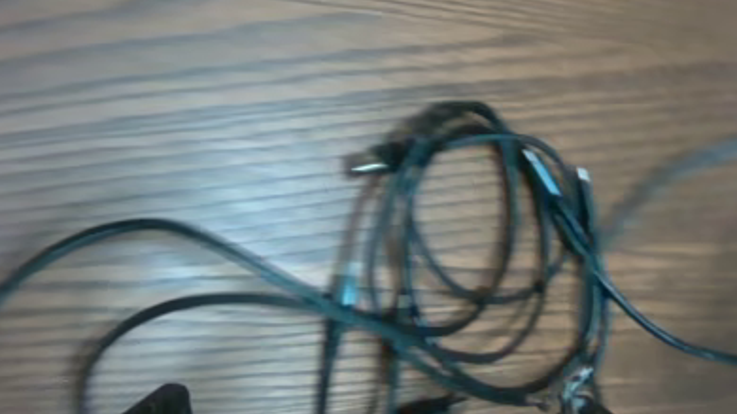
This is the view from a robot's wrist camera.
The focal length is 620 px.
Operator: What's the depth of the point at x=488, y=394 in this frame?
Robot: 298 mm
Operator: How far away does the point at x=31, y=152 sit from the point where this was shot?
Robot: 239 mm
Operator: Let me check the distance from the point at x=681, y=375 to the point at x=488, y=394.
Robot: 130 mm
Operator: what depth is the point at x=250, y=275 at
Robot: 264 mm
